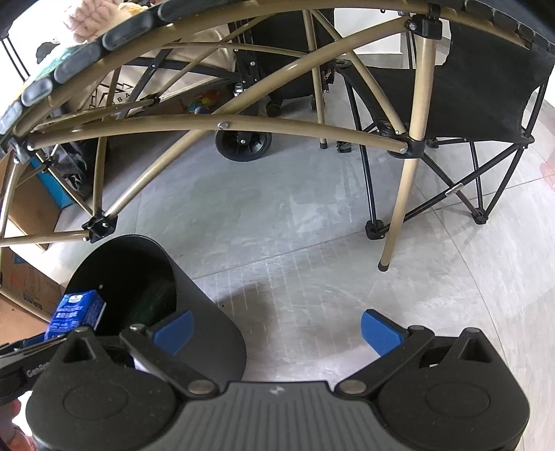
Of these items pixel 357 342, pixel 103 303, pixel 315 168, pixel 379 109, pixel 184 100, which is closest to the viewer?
pixel 103 303

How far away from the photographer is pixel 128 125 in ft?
0.56

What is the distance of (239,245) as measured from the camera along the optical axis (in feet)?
1.97

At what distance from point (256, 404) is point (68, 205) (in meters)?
1.29

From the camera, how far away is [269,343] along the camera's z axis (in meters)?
0.47

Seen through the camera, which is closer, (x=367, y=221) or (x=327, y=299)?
(x=327, y=299)

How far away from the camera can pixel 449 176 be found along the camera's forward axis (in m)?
0.61

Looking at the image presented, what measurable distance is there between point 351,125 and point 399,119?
596 millimetres

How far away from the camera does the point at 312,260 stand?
55.0 centimetres

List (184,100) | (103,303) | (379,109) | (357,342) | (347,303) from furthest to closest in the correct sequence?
(184,100) > (347,303) > (357,342) > (379,109) > (103,303)

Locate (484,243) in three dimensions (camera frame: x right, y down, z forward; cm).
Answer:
(50.6, -1.5, 48.5)

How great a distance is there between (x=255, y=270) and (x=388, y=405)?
519 mm

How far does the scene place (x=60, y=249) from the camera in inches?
29.17

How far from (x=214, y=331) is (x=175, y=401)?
0.29m

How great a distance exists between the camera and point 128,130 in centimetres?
17.5

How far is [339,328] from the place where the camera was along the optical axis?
0.46 meters

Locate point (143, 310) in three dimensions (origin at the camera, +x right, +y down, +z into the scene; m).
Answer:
(-0.245, 0.110, 0.410)

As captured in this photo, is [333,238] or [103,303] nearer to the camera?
[103,303]

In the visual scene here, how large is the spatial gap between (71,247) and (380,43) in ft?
5.57

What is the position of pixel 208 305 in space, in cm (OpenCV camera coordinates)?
(-9.5, 7.6, 33.4)

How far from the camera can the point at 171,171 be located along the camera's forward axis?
81.2 centimetres

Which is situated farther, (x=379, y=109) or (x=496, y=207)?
(x=496, y=207)

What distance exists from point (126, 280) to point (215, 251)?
0.878ft
